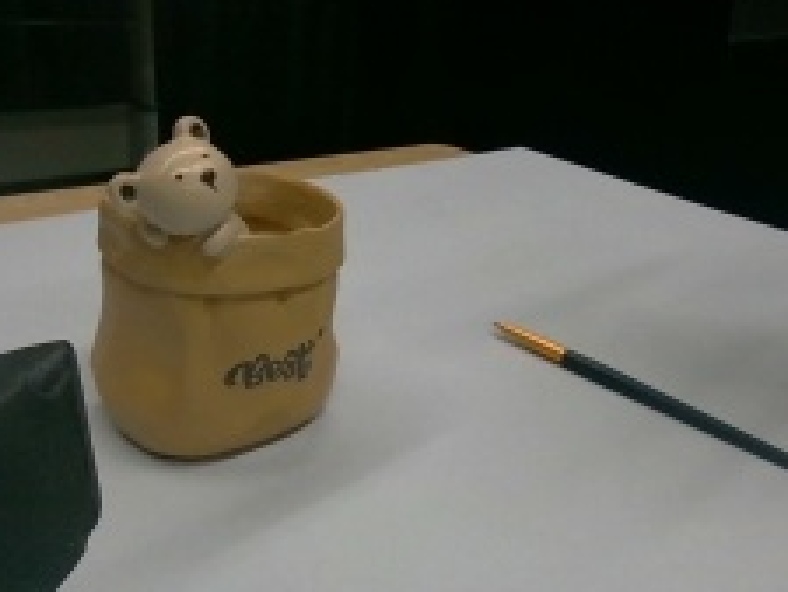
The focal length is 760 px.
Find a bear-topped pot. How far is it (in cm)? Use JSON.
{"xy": [215, 338], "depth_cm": 23.3}
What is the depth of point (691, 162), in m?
1.022
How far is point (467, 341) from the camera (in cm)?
36.3
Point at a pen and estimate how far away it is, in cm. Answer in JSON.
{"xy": [544, 348], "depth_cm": 35.5}
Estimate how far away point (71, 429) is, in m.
0.078
